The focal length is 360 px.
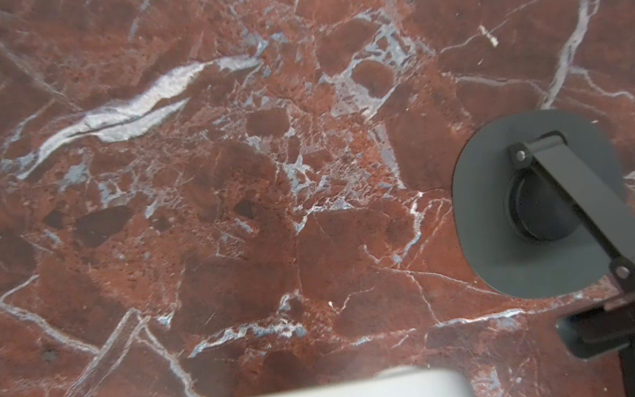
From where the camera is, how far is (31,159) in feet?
0.532

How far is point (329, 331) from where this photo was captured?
0.545 ft

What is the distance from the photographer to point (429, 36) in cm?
18.4

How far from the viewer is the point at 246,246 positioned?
16.7 cm

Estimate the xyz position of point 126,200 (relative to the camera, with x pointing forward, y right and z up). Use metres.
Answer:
(0.164, -0.091, -0.001)

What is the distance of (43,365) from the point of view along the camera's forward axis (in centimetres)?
15.3

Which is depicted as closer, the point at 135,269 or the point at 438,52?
the point at 135,269

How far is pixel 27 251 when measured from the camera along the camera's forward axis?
0.518 ft

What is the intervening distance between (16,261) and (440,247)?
0.657 feet

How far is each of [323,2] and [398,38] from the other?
3.9 cm

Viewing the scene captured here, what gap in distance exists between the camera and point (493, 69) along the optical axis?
18.6 centimetres

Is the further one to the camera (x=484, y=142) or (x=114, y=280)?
(x=484, y=142)

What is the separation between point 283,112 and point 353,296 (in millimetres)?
88

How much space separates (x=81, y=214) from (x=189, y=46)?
90 mm

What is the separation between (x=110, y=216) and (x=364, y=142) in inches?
4.92

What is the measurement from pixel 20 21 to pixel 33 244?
0.100 metres

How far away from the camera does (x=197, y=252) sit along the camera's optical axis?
0.540ft

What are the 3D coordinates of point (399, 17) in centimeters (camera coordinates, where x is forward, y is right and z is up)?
(18.4, 3.8, 8.1)

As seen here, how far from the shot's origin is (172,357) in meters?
0.159

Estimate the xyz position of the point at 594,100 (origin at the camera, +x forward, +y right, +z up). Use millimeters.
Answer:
(188, 132, 43)
